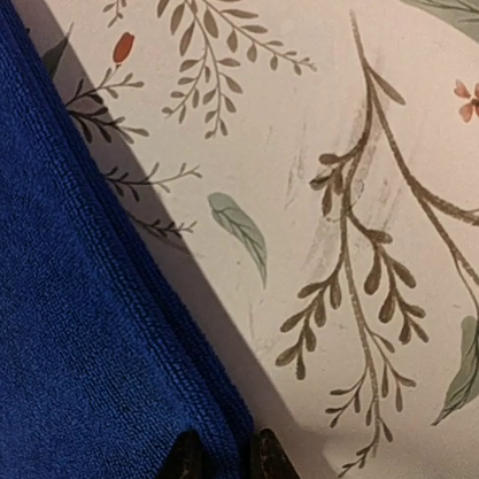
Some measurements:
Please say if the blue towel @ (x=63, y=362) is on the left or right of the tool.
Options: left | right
left
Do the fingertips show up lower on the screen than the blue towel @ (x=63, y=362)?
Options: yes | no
yes
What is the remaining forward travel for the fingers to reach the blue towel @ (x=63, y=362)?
16 mm.
